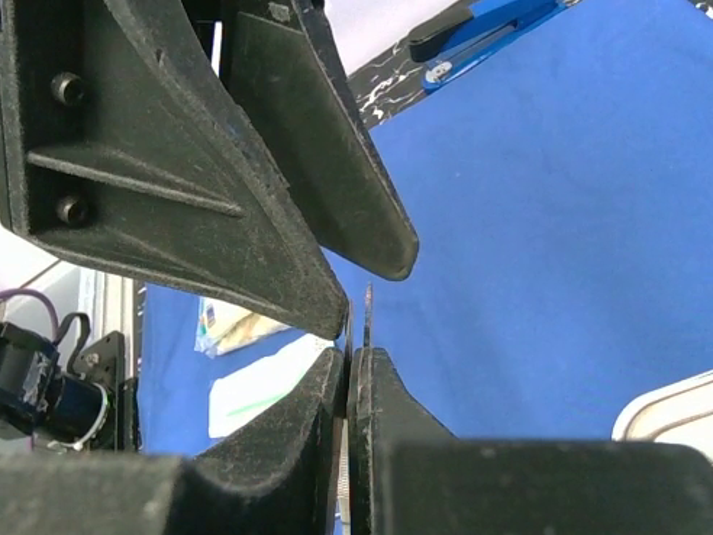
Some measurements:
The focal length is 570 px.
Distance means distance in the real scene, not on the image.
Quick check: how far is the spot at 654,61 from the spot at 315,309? 0.438 m
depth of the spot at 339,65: 0.165 m
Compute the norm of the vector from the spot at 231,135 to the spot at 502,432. 0.294 m
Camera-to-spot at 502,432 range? 0.357 m
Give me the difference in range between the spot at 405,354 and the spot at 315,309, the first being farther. 0.291 m
